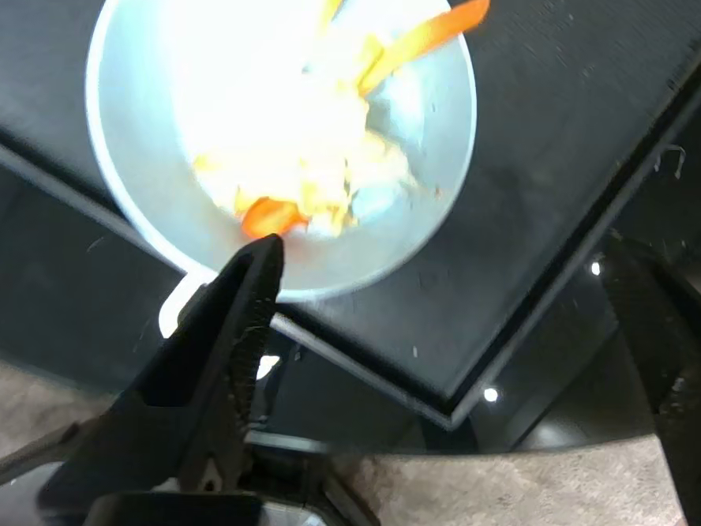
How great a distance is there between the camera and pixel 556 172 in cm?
21.1

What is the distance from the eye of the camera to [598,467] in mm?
728

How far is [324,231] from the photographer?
0.677 feet

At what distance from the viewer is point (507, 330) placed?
0.733 ft

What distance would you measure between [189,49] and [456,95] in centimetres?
9.4

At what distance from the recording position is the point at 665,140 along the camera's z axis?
20.3 cm

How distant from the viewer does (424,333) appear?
226 millimetres

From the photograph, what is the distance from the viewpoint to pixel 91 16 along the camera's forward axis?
0.199m

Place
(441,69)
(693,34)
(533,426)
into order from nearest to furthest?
(441,69) < (693,34) < (533,426)

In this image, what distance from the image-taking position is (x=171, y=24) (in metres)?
0.176

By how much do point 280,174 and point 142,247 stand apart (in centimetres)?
6.8

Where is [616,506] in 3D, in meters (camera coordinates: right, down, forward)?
(0.414, 0.380, 0.741)

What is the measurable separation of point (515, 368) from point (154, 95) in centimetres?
18.6

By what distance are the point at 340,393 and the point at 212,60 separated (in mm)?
147

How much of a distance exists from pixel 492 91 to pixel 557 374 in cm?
13.3

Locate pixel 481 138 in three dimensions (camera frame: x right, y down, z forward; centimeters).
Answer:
(5.5, -5.2, 20.9)

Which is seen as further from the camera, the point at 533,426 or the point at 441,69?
the point at 533,426

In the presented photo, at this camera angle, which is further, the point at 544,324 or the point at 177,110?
the point at 544,324

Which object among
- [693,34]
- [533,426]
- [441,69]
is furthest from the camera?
[533,426]

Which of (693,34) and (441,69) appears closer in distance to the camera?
(441,69)

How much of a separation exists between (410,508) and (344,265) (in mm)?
670

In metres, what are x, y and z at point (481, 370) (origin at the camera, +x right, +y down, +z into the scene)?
(0.060, 0.049, 0.227)

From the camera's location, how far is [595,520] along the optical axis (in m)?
0.746
